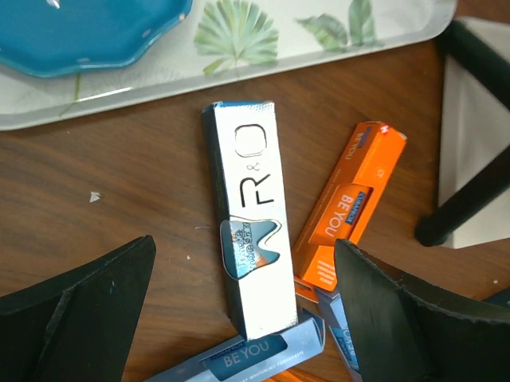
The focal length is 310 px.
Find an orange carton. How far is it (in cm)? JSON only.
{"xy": [347, 202], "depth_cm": 28.2}
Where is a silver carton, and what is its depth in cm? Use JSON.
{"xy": [241, 137], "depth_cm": 22.3}
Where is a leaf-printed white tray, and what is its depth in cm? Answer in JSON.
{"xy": [229, 40], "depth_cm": 24.4}
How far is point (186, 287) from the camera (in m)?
0.263
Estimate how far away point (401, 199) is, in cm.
34.1
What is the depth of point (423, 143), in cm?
34.3
